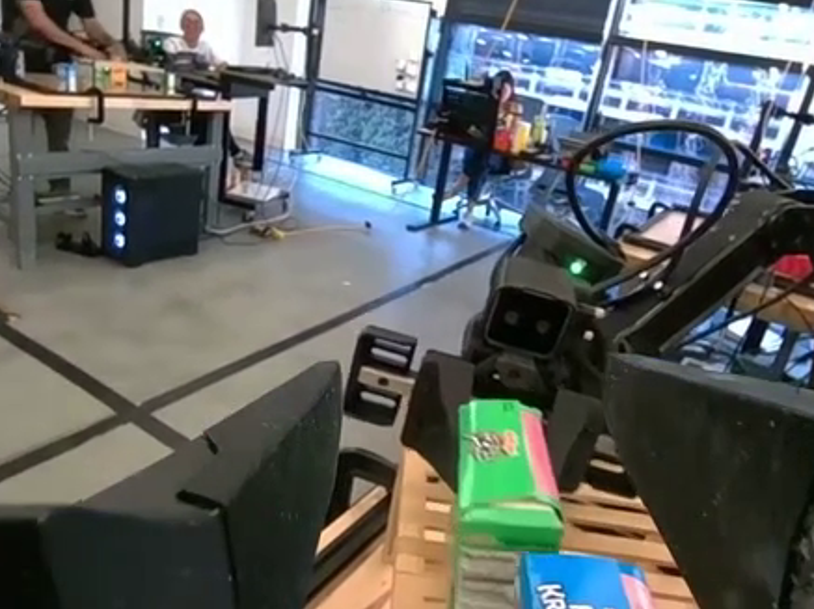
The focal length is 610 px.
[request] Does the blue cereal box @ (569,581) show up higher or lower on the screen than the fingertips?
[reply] In the image, the blue cereal box @ (569,581) appears lower than the fingertips.
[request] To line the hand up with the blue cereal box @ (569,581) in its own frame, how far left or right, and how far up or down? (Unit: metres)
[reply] It's 0.036m to the right and 0.092m down.
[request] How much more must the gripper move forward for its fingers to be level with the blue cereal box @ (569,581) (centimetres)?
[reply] 4.3cm forward.
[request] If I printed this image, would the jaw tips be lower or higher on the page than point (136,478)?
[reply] In the image, the jaw tips appear higher than point (136,478).
